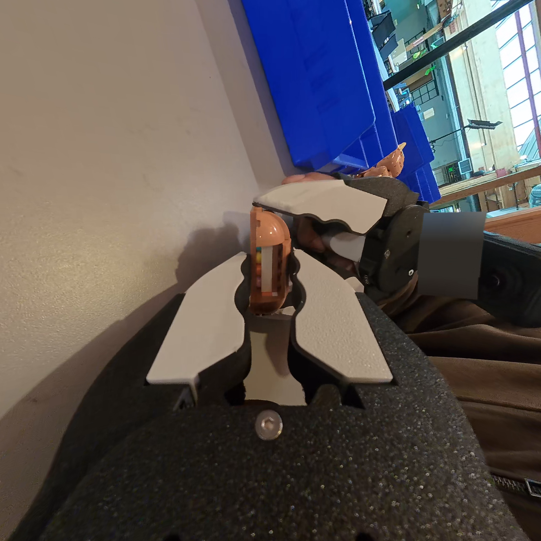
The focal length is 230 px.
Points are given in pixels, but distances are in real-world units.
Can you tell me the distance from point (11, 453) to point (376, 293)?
0.216 m

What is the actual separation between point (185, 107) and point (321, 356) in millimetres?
197

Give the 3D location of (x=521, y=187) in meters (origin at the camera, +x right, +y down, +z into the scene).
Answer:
(5.223, -1.720, 4.720)

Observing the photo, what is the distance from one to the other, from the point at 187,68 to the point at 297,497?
253 mm

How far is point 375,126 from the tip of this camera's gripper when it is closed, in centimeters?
38.4

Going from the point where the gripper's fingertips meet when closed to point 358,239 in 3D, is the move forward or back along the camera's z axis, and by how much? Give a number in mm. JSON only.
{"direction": "forward", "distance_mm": 42}

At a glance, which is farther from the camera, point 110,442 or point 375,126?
point 375,126

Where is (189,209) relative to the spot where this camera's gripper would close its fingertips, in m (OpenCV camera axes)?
(-0.055, -0.033, 0.013)

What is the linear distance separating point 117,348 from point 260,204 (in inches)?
4.06

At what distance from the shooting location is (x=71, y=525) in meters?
0.038

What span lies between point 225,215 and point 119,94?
9.3 cm

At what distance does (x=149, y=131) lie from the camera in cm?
14.4

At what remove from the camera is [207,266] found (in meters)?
0.160

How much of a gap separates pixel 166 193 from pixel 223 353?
118 mm

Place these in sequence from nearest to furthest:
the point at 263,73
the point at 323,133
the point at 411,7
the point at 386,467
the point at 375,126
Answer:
the point at 386,467 → the point at 323,133 → the point at 263,73 → the point at 375,126 → the point at 411,7

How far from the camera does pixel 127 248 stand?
4.79 inches

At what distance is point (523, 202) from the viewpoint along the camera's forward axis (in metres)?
4.770

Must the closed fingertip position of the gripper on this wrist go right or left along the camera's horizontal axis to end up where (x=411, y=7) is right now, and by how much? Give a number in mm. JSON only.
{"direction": "right", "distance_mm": 2775}

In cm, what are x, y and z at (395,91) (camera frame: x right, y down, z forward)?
(268.5, -384.4, 488.8)

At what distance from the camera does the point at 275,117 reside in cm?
28.0

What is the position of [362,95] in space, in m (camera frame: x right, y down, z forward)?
(0.089, -0.169, 0.219)

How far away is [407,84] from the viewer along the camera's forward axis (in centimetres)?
499.0

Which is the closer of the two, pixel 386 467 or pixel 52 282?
pixel 386 467

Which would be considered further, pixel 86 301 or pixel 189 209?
pixel 189 209

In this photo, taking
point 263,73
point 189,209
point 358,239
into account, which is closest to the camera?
point 189,209

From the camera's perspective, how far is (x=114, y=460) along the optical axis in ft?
0.146

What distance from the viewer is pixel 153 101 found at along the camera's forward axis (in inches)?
5.93
